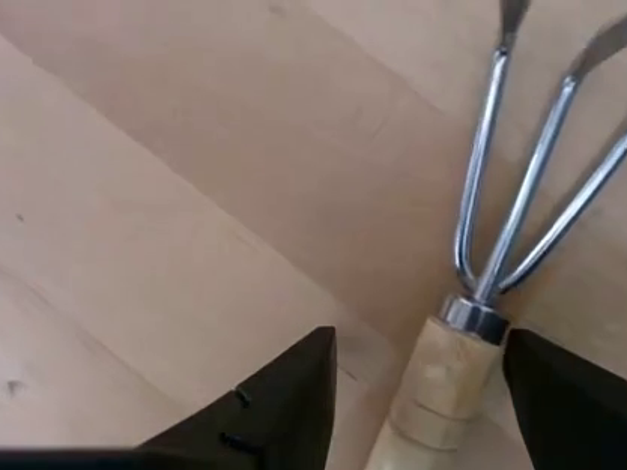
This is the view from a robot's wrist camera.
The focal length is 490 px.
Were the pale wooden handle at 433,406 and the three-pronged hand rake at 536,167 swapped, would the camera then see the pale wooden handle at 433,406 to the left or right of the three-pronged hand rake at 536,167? Right.
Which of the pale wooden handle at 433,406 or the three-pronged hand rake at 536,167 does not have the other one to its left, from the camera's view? The pale wooden handle.
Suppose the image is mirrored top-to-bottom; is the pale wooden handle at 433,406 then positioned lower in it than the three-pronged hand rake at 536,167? No.
